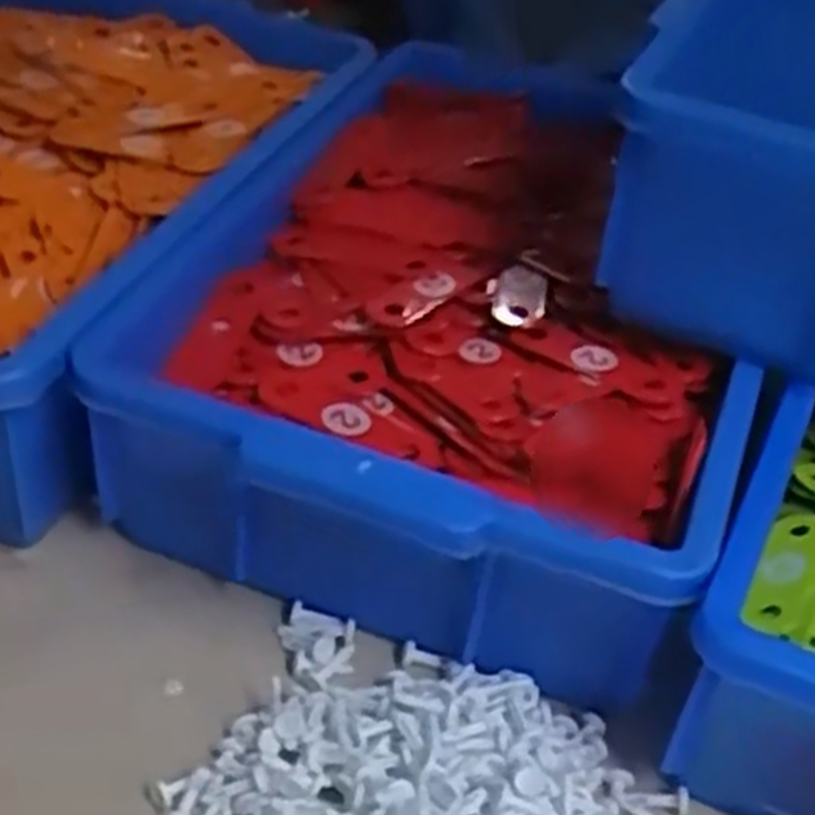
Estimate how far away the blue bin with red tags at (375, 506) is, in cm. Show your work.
Endpoints: (80, 342), (713, 572)
Real size ≈ 31.7 cm
Size in pixels = √((713 - 80)² + (572 - 342)²) = 673 px
Focal length ≈ 1170 px
Depth = focal length · real size / size in pixels = 1170 · 31.7 / 673 = 55.1 cm
